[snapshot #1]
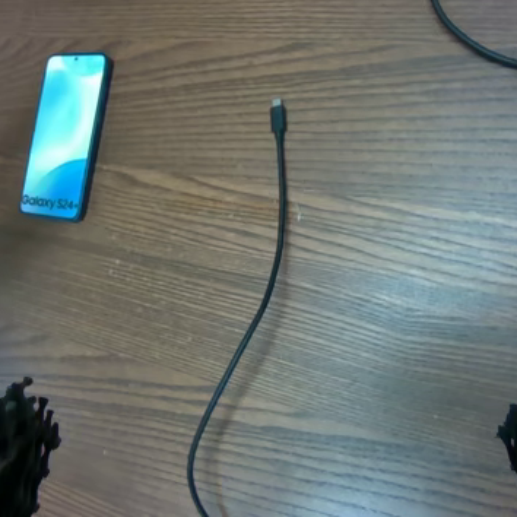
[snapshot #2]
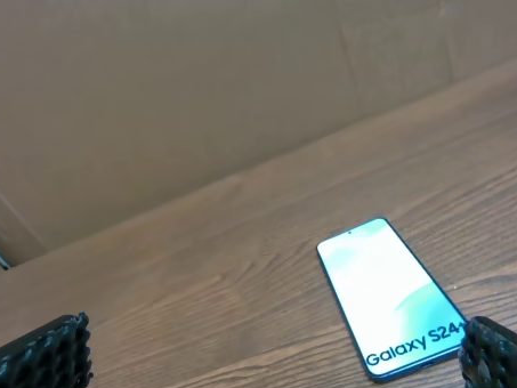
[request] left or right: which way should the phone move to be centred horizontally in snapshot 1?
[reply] right
